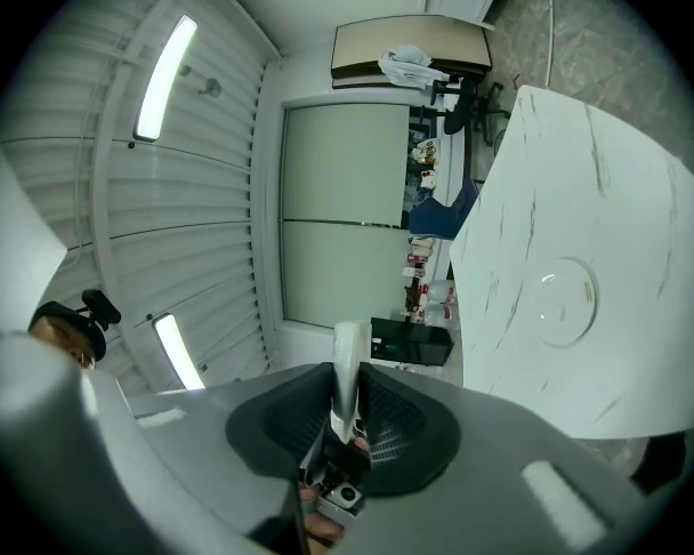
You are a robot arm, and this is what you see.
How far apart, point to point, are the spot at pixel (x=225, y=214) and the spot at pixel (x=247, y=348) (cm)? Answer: It comes to 228.5 cm.
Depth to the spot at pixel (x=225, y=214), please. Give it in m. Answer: Looks like 1.995 m.
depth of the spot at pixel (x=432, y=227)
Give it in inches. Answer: 56.7 in or so.
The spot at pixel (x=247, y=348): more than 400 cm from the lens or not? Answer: no
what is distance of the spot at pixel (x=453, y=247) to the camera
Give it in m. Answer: About 0.758 m.
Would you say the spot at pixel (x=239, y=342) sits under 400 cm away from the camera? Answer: yes
